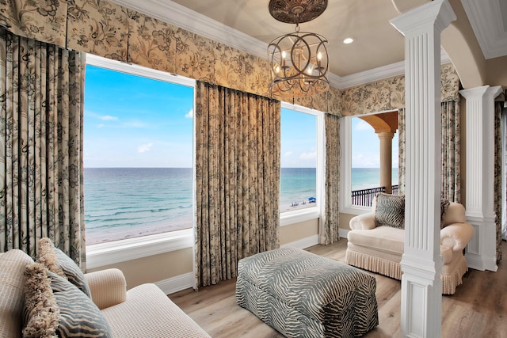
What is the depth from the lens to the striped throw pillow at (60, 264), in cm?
133.0
